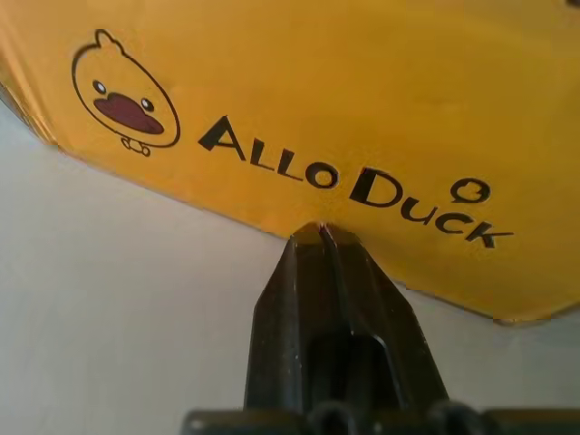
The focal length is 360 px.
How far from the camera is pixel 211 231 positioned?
117 millimetres

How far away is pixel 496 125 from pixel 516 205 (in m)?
0.020

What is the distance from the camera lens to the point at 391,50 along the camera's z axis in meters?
0.060

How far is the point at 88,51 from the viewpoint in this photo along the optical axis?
8.1cm

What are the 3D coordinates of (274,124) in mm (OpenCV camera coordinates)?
(-4, -20, 77)

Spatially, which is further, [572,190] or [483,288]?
[483,288]

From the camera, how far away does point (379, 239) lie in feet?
0.317

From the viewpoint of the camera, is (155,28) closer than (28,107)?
Yes

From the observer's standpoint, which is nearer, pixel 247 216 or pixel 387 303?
pixel 387 303

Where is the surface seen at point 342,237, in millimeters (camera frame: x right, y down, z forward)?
(13, 5, 87)

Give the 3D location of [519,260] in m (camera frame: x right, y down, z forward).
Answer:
(0.055, 0.010, 0.084)

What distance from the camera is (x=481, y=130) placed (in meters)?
0.064

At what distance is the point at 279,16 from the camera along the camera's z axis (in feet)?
0.203

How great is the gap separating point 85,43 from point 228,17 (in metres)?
0.039

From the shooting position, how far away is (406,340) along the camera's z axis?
2.41 inches

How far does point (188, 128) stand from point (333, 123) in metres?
0.038

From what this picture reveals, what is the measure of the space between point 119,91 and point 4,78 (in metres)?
0.044

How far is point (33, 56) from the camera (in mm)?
89

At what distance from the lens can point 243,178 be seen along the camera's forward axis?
9.5cm

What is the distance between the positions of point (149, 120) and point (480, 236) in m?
0.086

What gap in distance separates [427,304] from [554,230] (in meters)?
0.046
